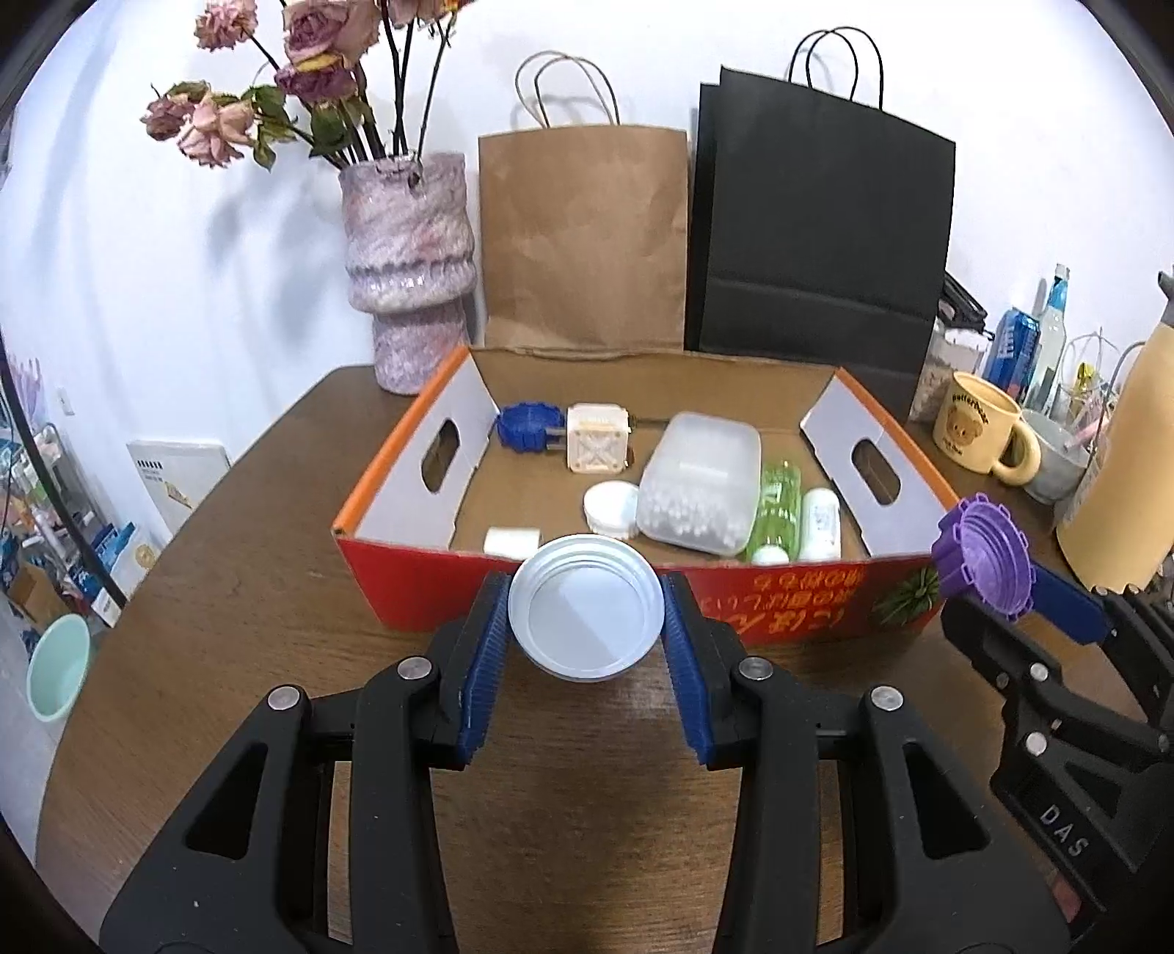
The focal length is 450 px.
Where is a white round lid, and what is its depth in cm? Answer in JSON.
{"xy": [585, 608], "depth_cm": 11.2}
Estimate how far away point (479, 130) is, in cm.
36.8
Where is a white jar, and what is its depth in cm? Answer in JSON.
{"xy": [610, 507], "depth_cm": 27.4}
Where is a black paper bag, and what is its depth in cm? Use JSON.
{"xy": [818, 234], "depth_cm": 31.7}
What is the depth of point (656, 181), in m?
0.35
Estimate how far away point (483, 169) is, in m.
0.37
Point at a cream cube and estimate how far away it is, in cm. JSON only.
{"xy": [599, 436], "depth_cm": 31.0}
